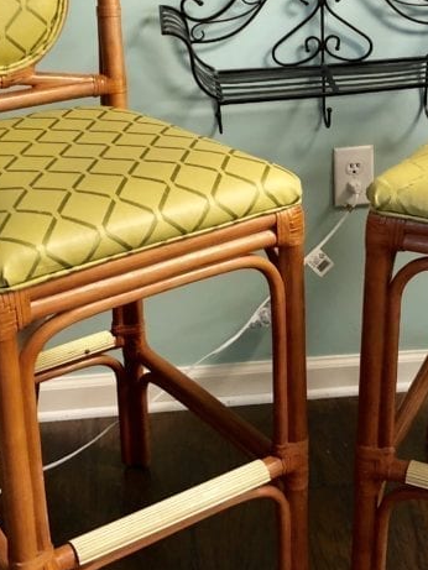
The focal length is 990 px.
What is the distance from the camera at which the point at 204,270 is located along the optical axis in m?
1.22

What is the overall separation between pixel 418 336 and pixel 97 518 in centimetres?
71

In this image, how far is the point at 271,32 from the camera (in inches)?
66.4

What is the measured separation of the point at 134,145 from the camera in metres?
1.29

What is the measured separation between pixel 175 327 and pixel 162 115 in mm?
417

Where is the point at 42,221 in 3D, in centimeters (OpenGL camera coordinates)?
(-19, 7, -111)

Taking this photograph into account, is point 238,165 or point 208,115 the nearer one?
point 238,165

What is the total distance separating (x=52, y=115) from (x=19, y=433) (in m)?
0.49

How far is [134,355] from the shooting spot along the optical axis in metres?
1.70

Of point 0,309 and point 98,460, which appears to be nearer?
point 0,309

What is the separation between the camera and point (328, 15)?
1.68m

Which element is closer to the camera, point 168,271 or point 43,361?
point 168,271

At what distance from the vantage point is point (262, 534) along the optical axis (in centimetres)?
166

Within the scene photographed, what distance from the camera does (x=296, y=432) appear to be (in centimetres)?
136

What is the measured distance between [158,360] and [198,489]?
37cm

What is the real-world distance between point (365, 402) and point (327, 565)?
39 cm

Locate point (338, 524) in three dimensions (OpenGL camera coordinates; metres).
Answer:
(0.21, -0.40, -1.68)

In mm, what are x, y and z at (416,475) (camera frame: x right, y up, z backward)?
(272, -254, -1344)

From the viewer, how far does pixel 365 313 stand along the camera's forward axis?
1.30m

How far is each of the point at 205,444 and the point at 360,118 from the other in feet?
2.20

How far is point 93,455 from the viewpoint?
1882mm
